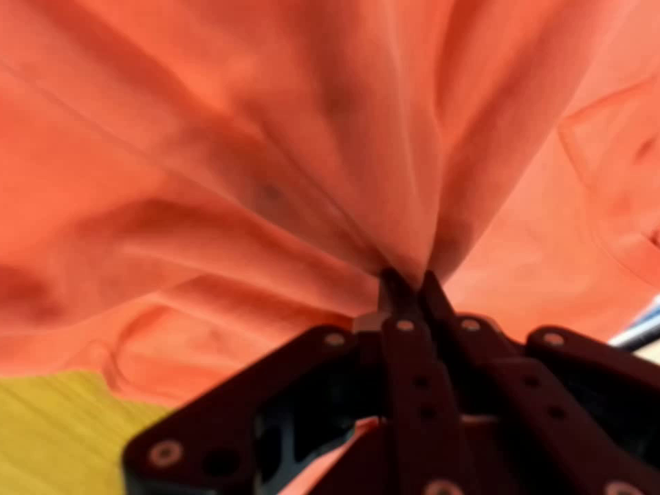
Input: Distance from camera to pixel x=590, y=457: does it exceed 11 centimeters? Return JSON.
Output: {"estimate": false}
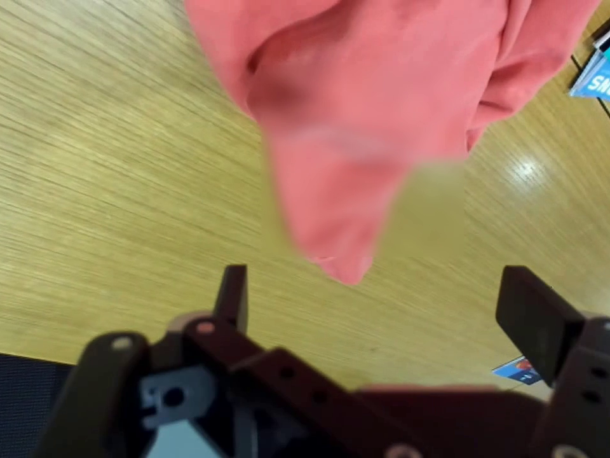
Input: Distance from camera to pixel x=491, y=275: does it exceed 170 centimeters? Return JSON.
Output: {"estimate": false}
